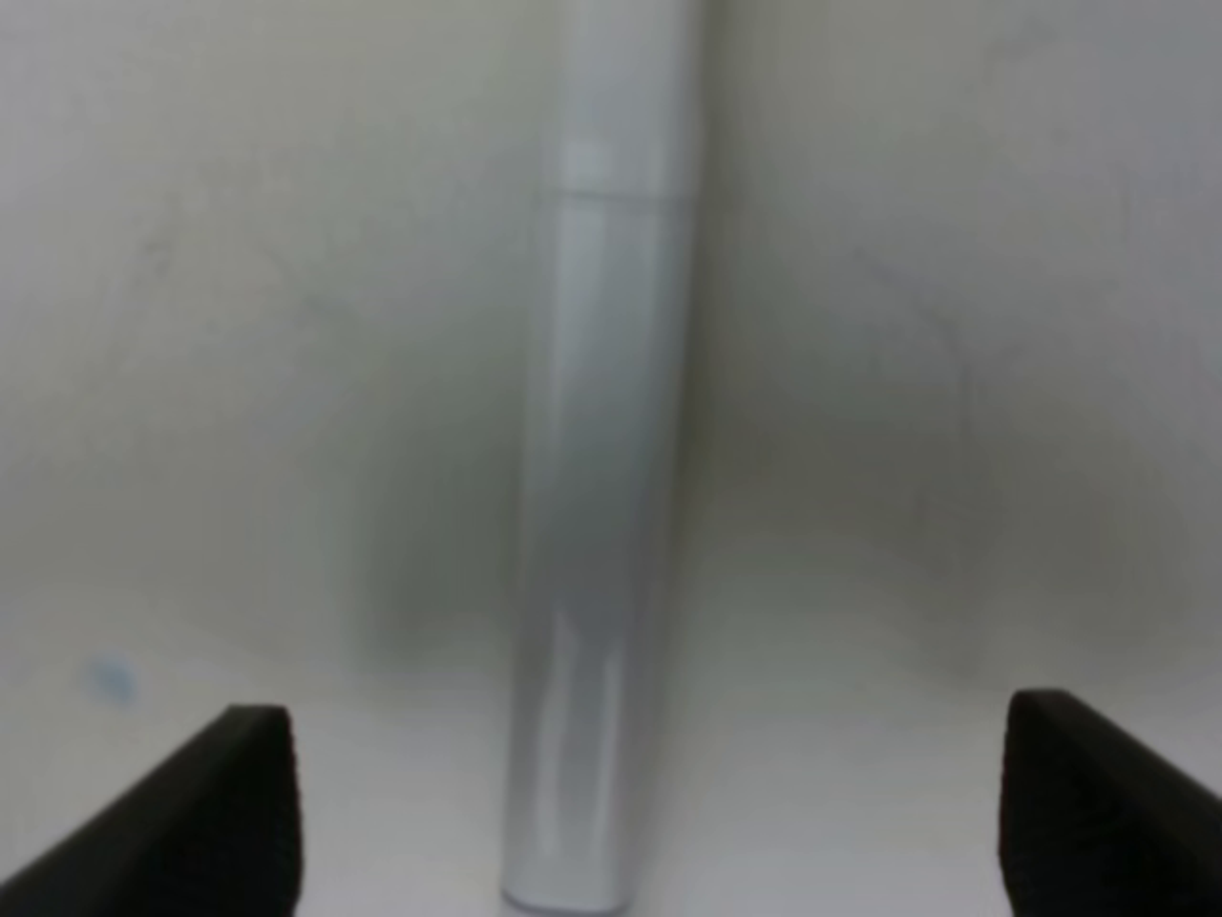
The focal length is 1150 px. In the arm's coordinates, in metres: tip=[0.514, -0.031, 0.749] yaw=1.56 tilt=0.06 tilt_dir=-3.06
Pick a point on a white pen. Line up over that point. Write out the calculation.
White pen: pixel (600, 478)
Where the gripper would land: (648, 659)
Offset right in the picture ≈ -0.005 m
Offset up in the picture ≈ 0.023 m
Picture right, in the arm's axes = (cos(yaw), sin(yaw)) = (cos(1.56), sin(1.56)) = (0.011, 1.000)
Picture up, in the arm's axes = (-sin(yaw), cos(yaw)) = (-1.000, 0.011)
Move = offset right × picture right + offset up × picture up = -0.005 × (0.011, 1.000) + 0.023 × (-1.000, 0.011) = (-0.023, -0.005) m
Target = tip + move = (0.514, -0.031) + (-0.023, -0.005) = (0.491, -0.036) m
Distance to move = √((-0.023)² + (-0.005)²) = 0.024 m
Lined up already (within 0.02 m)? 0.024 ≥ 0.02, so no
